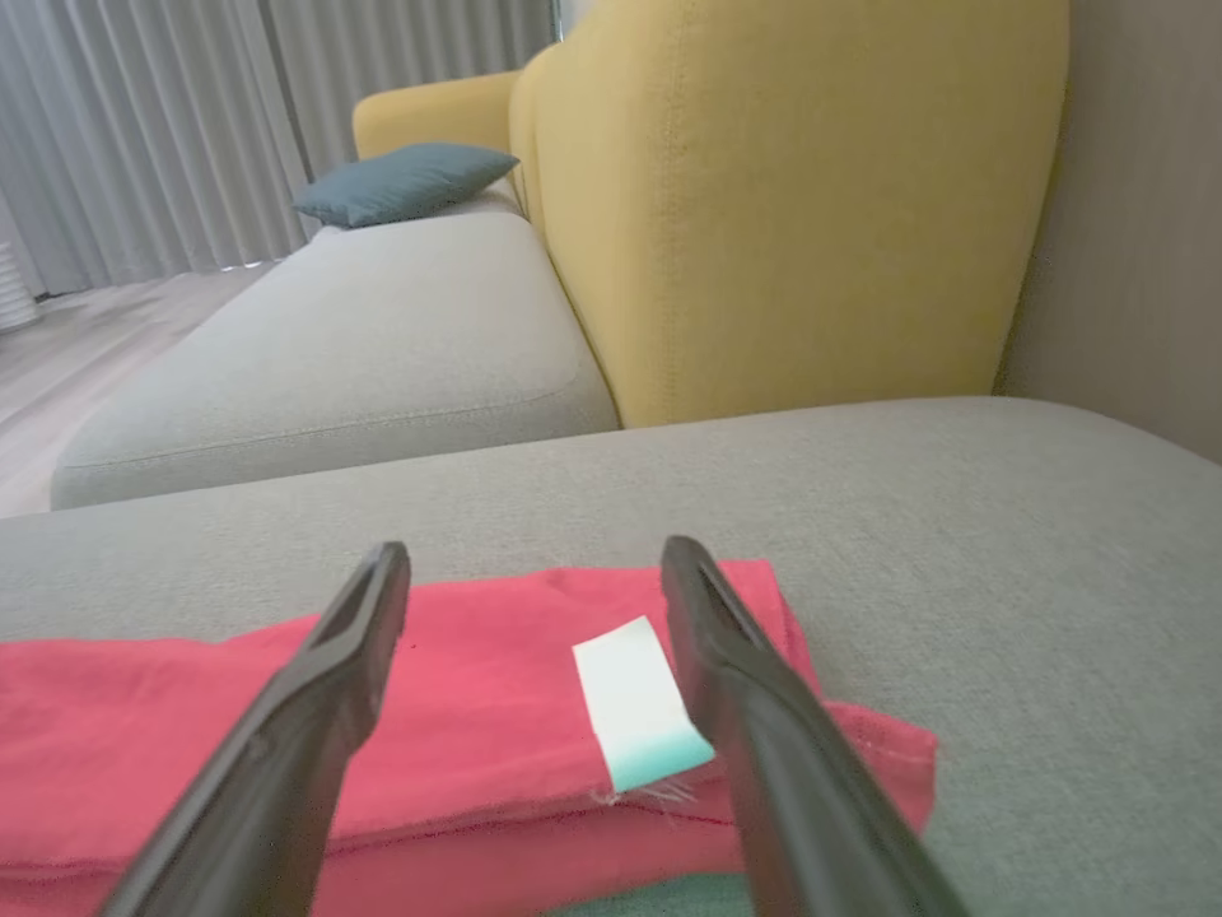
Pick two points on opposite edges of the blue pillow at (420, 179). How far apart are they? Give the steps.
Real size: about 53.3 cm
Opposite edges: (308, 214), (505, 153)
Apparent size = sqrt((505 - 308)^2 + (214 - 153)^2) = 206 px
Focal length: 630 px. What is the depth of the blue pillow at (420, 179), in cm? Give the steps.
Distance = focal length * real size / apparent size = 630 * 53.3 / 206 = 163.0 cm
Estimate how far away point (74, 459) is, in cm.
58.9
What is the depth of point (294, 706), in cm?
7.7
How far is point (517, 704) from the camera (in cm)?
18.6
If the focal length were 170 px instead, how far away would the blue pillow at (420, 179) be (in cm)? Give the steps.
Distance = focal length * real size / apparent size = 170 * 53.3 / 206 = 44.0 cm
